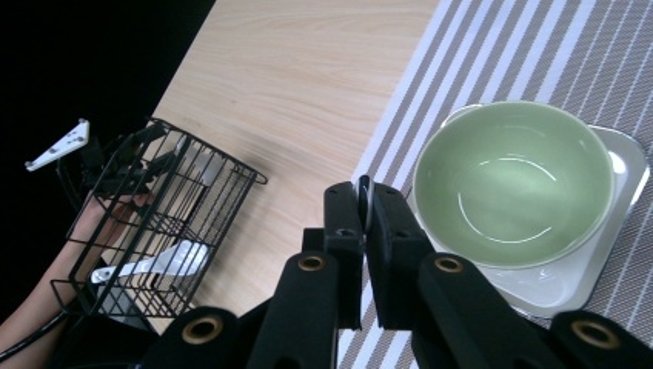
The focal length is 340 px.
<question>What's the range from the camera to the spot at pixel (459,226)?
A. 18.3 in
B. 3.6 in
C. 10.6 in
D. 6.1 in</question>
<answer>C</answer>
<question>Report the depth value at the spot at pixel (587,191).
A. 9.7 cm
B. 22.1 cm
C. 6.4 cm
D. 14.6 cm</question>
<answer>B</answer>
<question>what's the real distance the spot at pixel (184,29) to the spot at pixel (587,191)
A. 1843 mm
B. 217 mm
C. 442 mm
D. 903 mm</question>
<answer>D</answer>
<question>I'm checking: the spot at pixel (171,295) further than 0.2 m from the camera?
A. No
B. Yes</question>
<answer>B</answer>
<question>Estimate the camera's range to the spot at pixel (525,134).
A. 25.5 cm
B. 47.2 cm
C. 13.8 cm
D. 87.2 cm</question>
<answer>A</answer>
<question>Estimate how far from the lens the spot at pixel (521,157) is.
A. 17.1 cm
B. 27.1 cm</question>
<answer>B</answer>
